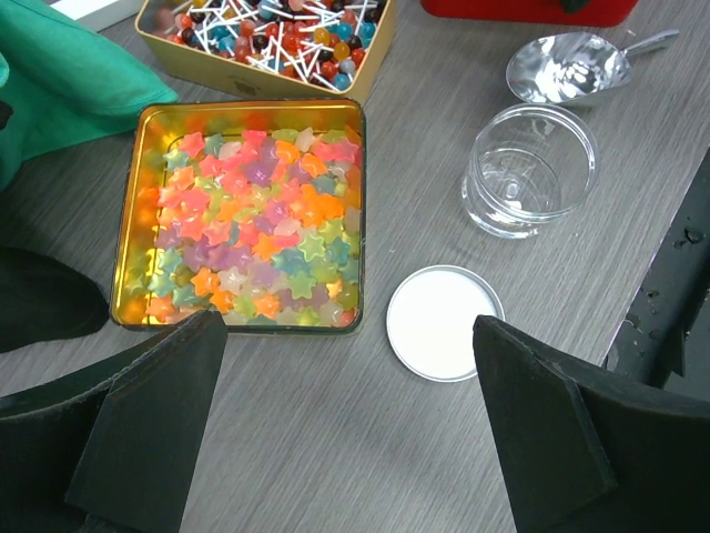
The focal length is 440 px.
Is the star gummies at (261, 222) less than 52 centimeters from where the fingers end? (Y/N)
Y.
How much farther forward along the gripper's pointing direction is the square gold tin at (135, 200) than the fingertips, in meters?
0.17 meters.
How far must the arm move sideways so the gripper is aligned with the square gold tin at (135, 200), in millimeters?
159 millimeters to the left.
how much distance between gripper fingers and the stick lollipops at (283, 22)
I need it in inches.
13 inches.
